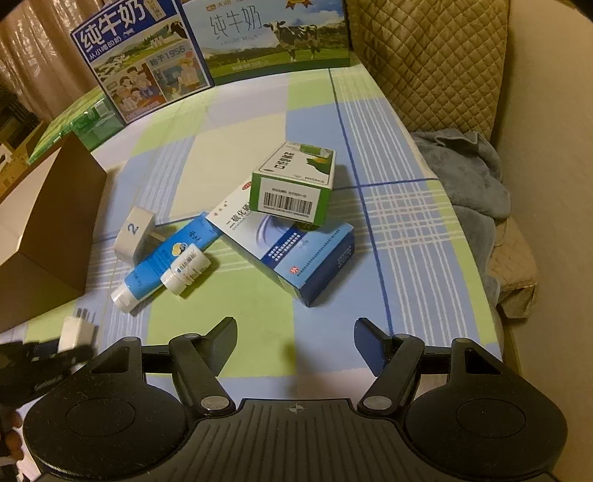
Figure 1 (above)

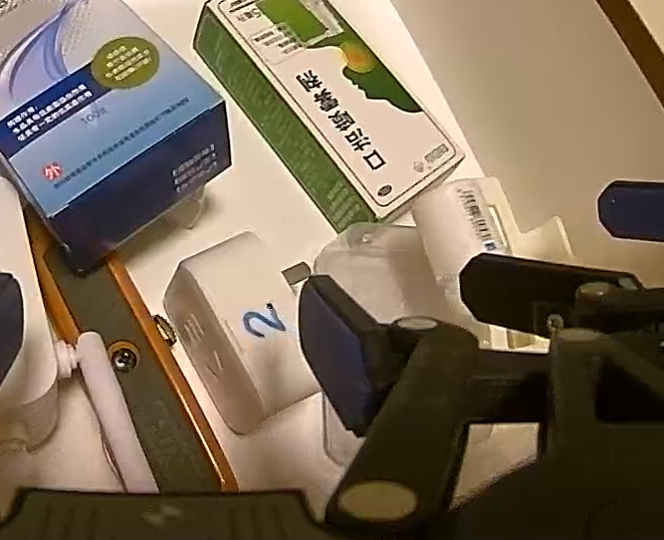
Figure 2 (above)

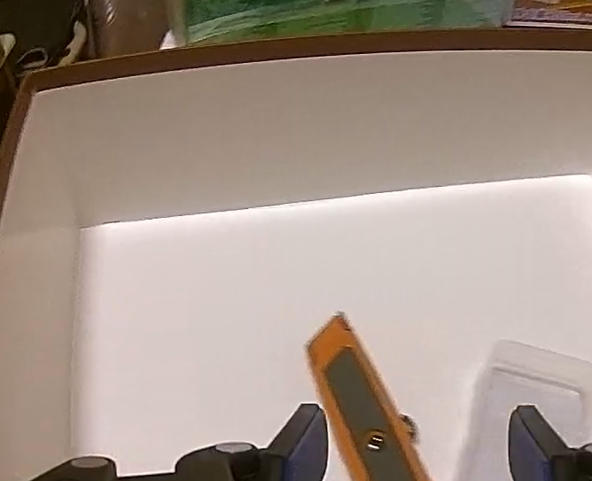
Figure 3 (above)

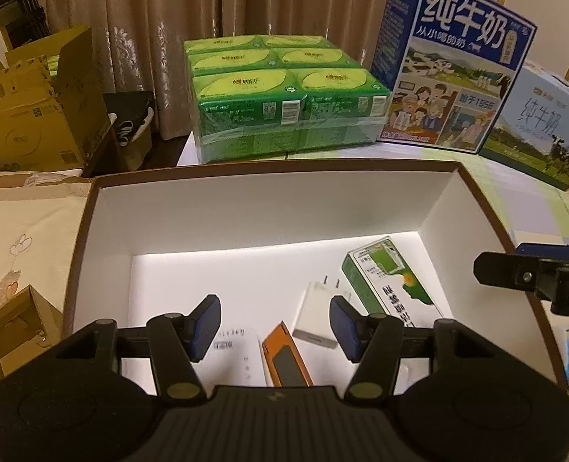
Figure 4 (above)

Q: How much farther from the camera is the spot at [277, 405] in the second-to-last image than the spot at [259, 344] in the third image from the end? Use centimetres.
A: 9.3 centimetres
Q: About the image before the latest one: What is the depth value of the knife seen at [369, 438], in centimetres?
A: 28.5 centimetres
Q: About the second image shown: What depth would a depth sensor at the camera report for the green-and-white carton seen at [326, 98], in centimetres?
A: 28.9 centimetres
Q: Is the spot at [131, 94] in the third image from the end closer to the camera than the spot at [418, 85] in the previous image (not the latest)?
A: yes
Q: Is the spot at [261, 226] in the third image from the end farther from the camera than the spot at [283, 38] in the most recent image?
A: no
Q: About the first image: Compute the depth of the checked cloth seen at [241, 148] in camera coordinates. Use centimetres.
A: 34.7 centimetres
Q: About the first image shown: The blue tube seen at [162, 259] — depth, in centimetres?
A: 26.7 centimetres
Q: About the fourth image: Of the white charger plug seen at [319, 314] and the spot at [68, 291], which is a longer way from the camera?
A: the white charger plug seen at [319, 314]
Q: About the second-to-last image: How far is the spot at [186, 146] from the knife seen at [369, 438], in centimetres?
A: 18.1 centimetres
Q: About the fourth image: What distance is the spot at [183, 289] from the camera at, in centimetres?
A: 29.1 centimetres
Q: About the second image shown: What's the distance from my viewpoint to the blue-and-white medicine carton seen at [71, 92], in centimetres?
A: 21.2 centimetres
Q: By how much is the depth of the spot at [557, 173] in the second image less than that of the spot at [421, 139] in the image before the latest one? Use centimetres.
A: 7.3 centimetres
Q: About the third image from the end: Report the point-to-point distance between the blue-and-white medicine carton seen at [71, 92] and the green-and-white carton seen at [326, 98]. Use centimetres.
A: 11.0 centimetres
